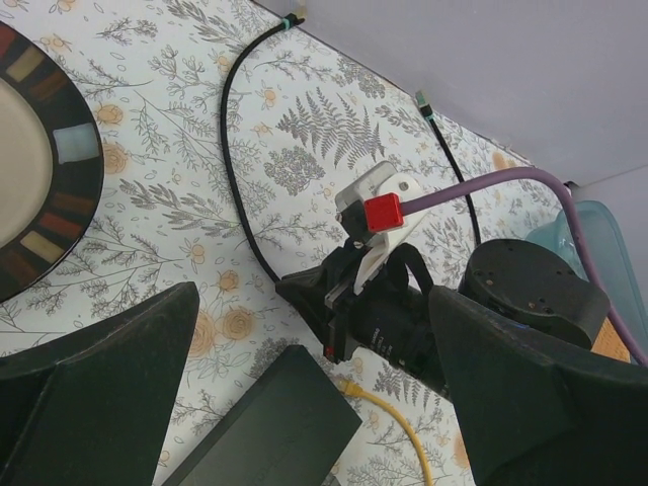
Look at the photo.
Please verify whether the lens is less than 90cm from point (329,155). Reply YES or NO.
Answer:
YES
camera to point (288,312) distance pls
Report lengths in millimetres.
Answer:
385mm
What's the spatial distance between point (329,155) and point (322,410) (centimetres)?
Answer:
27.3cm
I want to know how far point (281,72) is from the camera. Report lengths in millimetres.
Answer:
446mm
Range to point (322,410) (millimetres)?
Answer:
354mm
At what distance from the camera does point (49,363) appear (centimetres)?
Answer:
7.5cm
